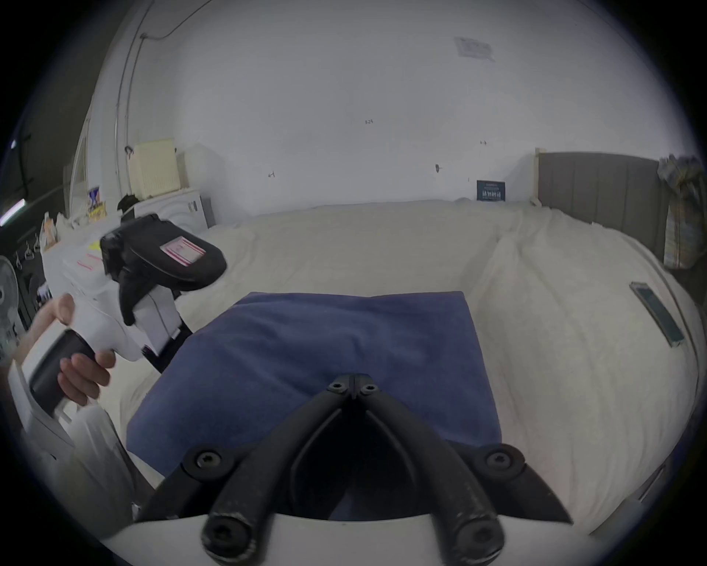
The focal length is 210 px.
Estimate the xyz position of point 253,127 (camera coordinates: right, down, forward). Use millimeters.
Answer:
(-648, -1012, 1018)

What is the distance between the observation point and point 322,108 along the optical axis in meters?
0.907

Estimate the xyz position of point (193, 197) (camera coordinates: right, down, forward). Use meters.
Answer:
(-1.142, -0.609, 1.125)

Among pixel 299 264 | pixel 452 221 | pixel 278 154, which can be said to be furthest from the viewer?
pixel 278 154

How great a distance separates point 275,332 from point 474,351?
0.453 feet

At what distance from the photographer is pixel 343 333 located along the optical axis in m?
0.142

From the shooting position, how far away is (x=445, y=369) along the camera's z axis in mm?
109

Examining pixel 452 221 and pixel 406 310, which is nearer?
pixel 406 310

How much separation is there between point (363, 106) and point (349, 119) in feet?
0.361

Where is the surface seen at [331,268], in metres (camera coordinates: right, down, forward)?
(-0.035, -0.024, 0.331)

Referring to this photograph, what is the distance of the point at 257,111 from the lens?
957 mm

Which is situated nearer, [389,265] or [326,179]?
[389,265]

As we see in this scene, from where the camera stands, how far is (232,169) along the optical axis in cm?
118.7

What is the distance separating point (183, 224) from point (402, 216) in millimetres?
1394

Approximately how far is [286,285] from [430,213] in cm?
53.1

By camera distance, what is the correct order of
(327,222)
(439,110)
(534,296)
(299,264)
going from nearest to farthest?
(534,296), (299,264), (327,222), (439,110)

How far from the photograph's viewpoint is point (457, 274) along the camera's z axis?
26.1 cm

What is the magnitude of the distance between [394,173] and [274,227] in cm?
71.4

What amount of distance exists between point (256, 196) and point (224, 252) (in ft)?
3.089

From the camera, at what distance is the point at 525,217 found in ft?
1.592

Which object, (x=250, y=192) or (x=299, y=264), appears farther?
(x=250, y=192)

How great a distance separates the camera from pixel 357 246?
402 mm

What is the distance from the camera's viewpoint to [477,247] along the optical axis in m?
0.326
